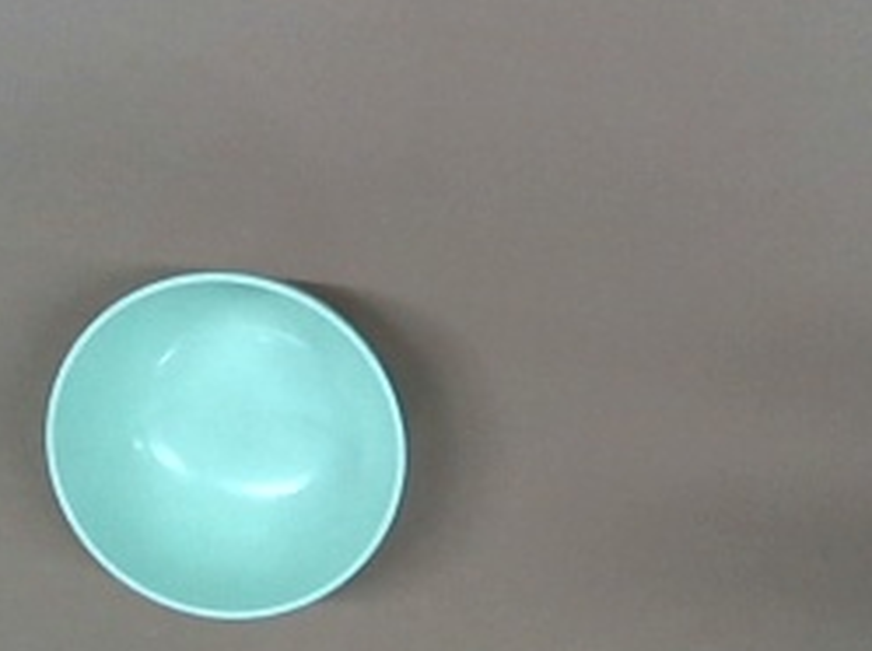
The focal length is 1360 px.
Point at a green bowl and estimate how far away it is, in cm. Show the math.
Pixel: (222, 418)
Opposite edges: (47, 446), (404, 446)
Size in pixels = 404 - 47 = 357 px
Real size ~ 13.7 cm
Depth = focal length * real size / size in pixels = 1360 * 13.7 / 357 = 52.2 cm
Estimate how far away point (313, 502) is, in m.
0.552
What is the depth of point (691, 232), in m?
0.538
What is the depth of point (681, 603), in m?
0.566
